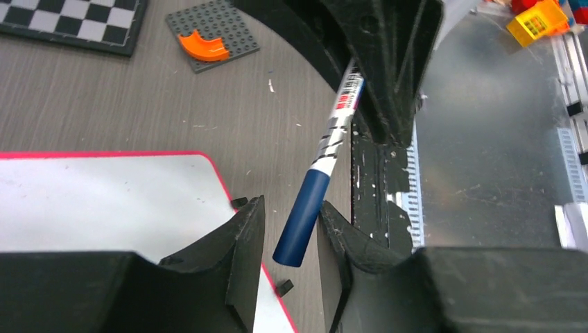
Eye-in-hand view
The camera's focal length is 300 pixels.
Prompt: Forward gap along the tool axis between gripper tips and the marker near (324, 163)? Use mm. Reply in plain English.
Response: That'd be 6 mm.

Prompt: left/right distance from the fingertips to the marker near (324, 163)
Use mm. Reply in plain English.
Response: Looks like 16 mm right.

